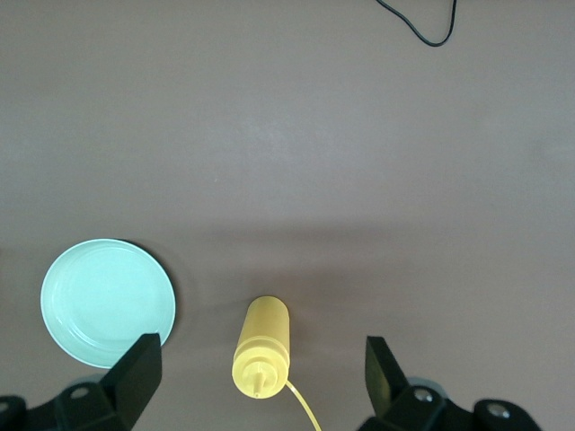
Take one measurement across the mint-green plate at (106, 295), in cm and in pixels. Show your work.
True size: about 19.6 cm
Opposite edges: (46, 326), (165, 273)
Size in the image = sqrt((165 - 46)^2 + (326 - 273)^2) = 130 px
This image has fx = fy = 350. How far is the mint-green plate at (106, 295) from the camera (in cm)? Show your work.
Depth = focal length * true size / size in the image = 350 * 19.6 / 130 = 52.8 cm
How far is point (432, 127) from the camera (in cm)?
50.8
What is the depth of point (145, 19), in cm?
49.1
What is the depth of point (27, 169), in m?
0.514
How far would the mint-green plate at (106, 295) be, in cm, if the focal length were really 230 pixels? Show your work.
Depth = focal length * true size / size in the image = 230 * 19.6 / 130 = 34.7 cm
